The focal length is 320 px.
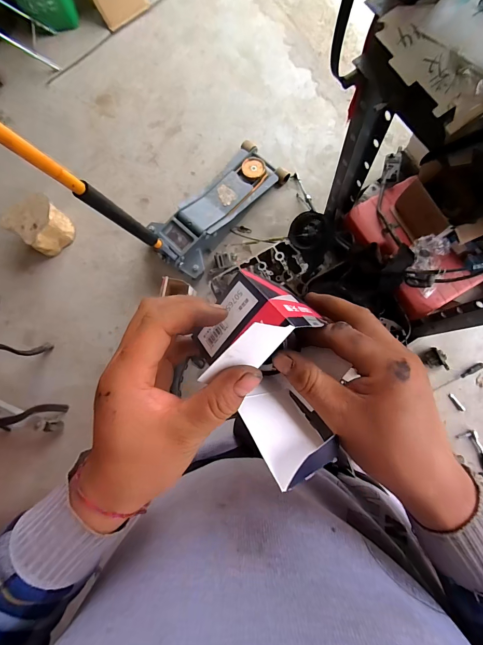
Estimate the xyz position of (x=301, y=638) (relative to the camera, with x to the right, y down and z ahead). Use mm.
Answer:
(31, 162, 166)

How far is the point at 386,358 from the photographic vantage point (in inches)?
8.16

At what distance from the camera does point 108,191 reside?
154.5 centimetres

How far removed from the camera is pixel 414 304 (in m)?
1.220

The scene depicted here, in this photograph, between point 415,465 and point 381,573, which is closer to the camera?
point 415,465

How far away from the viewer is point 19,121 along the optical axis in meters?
1.647

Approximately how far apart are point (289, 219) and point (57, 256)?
107.5cm

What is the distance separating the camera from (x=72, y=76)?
5.346ft

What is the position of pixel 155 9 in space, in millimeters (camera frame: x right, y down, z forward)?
(-451, -1637, 1675)

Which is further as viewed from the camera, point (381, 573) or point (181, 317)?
point (381, 573)

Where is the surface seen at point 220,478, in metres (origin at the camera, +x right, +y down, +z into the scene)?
(-0.020, 0.145, 0.300)

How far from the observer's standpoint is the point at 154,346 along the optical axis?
193 millimetres

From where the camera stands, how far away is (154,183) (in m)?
1.519

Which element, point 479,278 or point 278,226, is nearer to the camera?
point 479,278

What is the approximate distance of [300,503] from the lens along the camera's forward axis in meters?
0.262

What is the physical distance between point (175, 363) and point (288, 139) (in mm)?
1568

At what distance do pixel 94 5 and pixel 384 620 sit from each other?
8.070ft

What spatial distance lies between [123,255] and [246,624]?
1.484 m

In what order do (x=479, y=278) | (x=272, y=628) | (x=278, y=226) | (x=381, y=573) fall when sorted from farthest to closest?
(x=278, y=226) → (x=479, y=278) → (x=381, y=573) → (x=272, y=628)

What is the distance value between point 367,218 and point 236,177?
1.919 feet

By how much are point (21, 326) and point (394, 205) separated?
1724 millimetres

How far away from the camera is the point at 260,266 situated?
1.303m

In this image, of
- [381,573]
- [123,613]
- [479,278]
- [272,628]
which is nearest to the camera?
[272,628]
